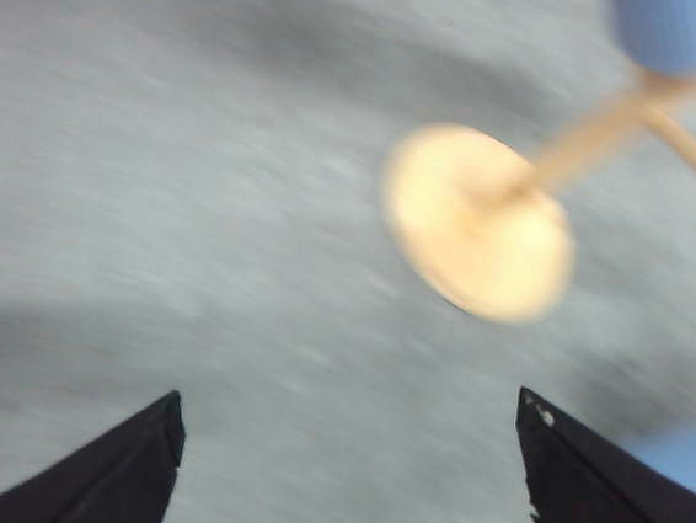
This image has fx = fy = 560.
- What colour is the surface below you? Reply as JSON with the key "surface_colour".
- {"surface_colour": "grey"}
- Okay, the spot at column 587, row 100 versus the cup at column 672, row 21: which one's closer to the camera?
- the cup at column 672, row 21
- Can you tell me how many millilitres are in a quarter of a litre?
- 250 millilitres
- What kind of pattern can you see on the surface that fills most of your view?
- Blurry, mottled streaks
- Using depth, how far is the spot at column 116, row 6 from the cup at column 672, row 21? Answer in centimeters.
- roughly 30.0 cm
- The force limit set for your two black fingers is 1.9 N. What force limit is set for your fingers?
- The force limit set for your fingers is 1.9 N.
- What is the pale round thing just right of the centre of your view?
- It looks like the round wooden base of a stand with a post and pegs.
- need distance the spot at column 587, row 100 to the spot at column 694, row 377
Answer in centimeters.
- roughly 27.5 cm
